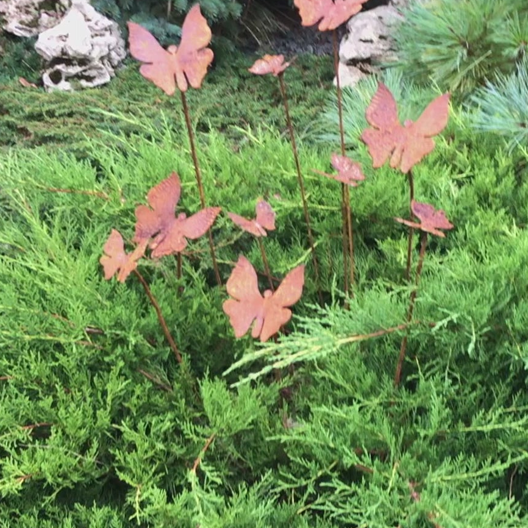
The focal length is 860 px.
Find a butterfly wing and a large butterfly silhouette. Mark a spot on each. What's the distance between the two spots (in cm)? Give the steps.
Butterfly wing: at (382, 128), depth: about 109.9 cm
Large butterfly silhouette: at (400, 133), depth: about 108.1 cm
Offset in the image plane: about 2.3 cm
Depth offset = 109.9 - 108.1 = 1.8 cm
Straight-line distance = sqrt(offset in the image plane^2 + depth offset^2) = sqrt(2.3^2 + 1.8^2) = 2.9 cm
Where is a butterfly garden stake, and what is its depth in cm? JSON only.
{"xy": [332, 19], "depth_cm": 119.5}
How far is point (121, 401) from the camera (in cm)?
127.0
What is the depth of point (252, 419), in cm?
119.4
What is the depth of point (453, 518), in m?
0.99
